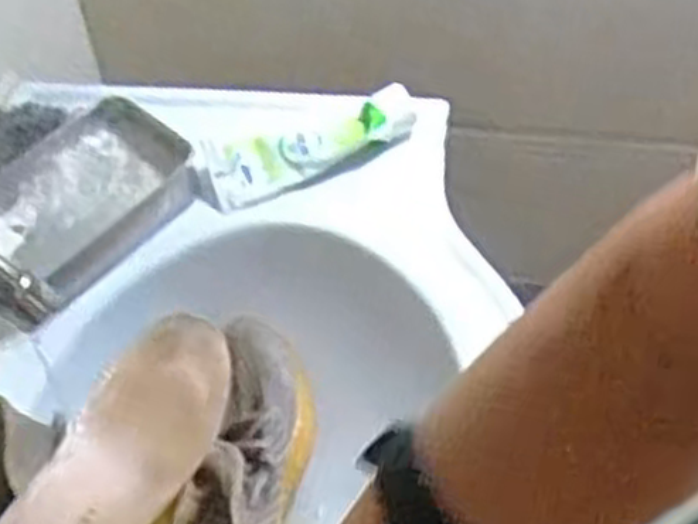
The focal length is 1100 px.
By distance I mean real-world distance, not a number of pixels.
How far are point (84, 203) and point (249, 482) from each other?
230 millimetres

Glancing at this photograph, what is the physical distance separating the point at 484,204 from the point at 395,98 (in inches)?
12.21

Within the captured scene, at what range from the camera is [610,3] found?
861mm

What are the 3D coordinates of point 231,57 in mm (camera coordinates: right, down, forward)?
(-103, -179, 957)

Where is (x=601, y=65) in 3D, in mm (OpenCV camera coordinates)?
(211, -164, 917)

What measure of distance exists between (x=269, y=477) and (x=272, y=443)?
2.4 cm

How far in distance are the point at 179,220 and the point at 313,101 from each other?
134 mm

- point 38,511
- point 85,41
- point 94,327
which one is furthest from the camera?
point 85,41

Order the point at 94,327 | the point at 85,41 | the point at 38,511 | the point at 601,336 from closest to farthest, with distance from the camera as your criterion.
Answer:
the point at 601,336 < the point at 38,511 < the point at 94,327 < the point at 85,41

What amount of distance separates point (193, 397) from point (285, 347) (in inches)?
4.28

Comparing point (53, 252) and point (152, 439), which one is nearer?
point (152, 439)

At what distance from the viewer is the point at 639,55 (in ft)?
2.957

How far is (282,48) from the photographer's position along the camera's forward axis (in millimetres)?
941

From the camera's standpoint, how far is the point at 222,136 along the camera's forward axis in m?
0.815

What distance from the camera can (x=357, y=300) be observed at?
725 millimetres

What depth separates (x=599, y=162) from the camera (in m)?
0.996

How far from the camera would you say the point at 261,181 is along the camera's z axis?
29.41 inches

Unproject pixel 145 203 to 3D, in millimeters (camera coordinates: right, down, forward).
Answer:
(-134, -39, 719)

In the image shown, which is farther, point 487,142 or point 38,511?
point 487,142

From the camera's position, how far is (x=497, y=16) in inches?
35.15

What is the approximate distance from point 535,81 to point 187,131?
312 mm

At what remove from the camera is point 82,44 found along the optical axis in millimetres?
953
